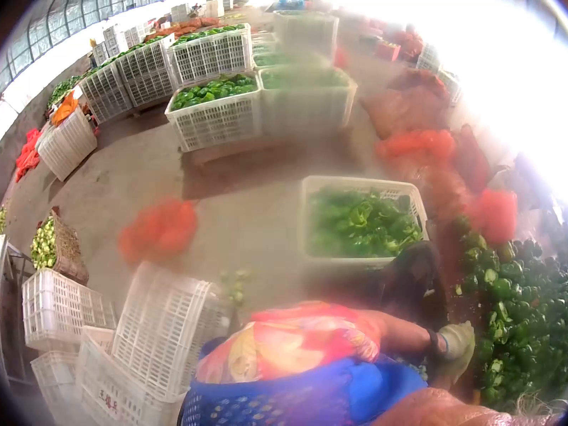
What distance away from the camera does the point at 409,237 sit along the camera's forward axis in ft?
2.465

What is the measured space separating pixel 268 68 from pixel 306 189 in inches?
33.83

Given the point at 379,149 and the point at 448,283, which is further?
the point at 379,149

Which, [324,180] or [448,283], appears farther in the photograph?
[324,180]

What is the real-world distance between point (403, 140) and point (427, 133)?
17.6cm

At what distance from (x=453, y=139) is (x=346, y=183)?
78.7cm

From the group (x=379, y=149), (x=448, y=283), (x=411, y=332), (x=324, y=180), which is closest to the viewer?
(x=411, y=332)

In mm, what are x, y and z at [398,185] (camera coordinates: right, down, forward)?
(497, -121, 850)

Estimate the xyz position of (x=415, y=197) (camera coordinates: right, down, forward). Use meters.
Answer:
(0.560, -0.070, 0.811)

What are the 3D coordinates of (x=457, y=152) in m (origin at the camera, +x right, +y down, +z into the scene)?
(0.909, -0.327, 0.849)

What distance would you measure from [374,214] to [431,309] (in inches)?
15.81

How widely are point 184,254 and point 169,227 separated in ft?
0.548

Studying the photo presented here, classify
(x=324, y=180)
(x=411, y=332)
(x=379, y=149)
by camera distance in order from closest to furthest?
(x=411, y=332)
(x=324, y=180)
(x=379, y=149)

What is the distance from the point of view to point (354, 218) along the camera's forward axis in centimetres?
75.0

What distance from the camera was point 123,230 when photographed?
98.5 centimetres

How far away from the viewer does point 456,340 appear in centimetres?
30.9

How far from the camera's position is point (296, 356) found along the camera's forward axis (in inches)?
4.48

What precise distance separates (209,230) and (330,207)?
2.016 feet

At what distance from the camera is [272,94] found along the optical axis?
101.9 centimetres

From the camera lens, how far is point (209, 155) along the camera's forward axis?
113.6 centimetres

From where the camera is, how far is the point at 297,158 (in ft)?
3.638

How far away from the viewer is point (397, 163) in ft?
3.114

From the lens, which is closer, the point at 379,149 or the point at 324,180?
the point at 324,180
